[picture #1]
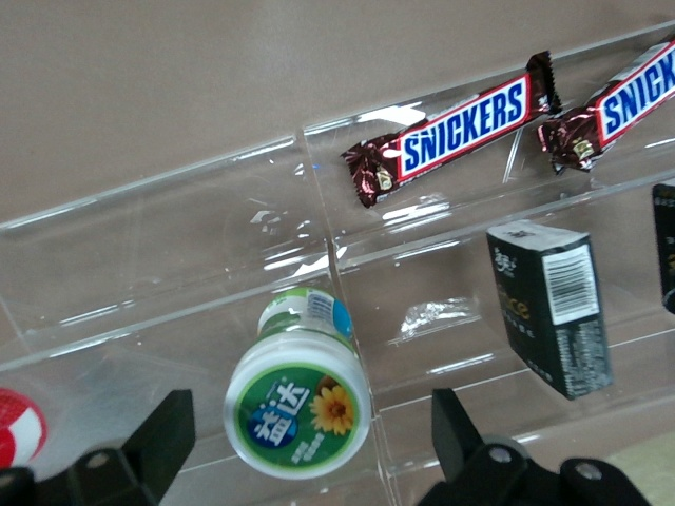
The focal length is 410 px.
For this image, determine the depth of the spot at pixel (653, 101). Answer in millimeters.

251

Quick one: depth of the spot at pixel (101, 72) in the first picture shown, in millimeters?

281

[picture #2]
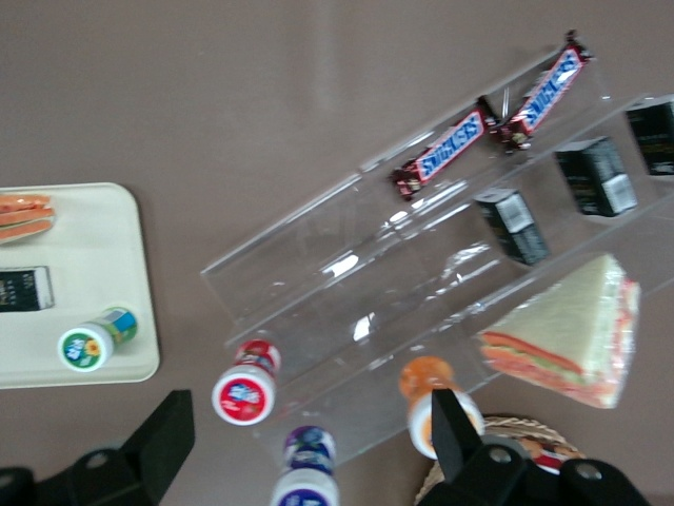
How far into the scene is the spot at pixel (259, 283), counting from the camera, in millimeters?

532

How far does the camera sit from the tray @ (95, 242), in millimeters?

519

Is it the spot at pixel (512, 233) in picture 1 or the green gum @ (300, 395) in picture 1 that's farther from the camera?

spot at pixel (512, 233) in picture 1

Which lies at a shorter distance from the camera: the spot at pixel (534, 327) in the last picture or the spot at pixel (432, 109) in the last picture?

spot at pixel (534, 327) in the last picture

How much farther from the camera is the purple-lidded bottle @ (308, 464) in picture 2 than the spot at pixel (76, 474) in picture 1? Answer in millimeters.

260

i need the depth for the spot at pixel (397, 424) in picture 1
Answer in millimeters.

334

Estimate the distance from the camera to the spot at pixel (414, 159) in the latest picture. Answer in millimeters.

460

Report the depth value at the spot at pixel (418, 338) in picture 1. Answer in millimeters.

322

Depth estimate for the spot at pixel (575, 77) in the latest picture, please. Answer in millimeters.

485

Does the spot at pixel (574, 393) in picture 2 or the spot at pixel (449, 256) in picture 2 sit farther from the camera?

spot at pixel (449, 256) in picture 2

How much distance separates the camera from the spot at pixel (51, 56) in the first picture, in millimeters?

278

